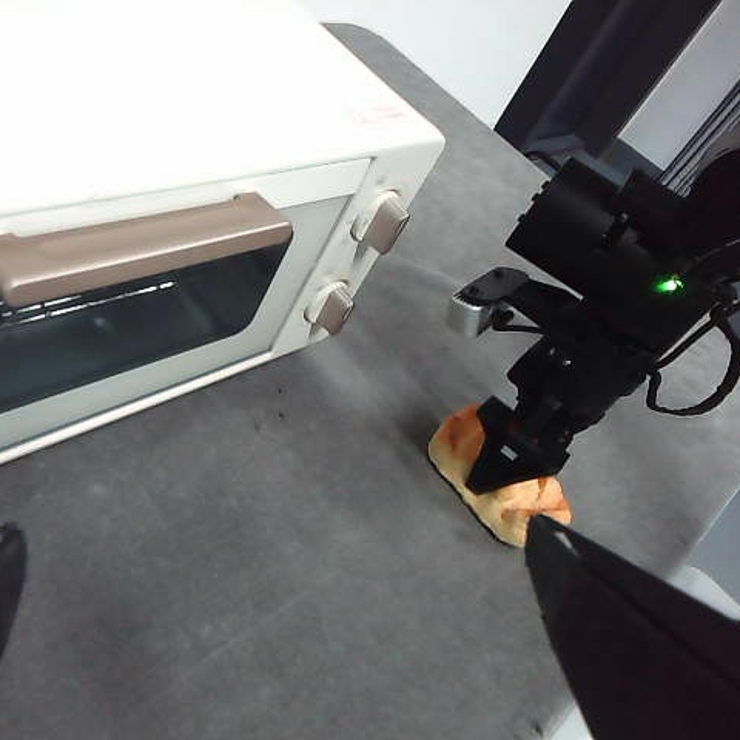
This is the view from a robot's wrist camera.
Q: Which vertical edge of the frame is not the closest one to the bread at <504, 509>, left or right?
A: left
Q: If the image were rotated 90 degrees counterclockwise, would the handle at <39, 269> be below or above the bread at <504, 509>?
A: below
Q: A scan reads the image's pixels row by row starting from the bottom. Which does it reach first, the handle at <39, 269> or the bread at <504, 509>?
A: the bread
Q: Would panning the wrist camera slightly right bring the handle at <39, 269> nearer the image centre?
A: no
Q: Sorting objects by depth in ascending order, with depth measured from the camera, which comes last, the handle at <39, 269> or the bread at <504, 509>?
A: the bread
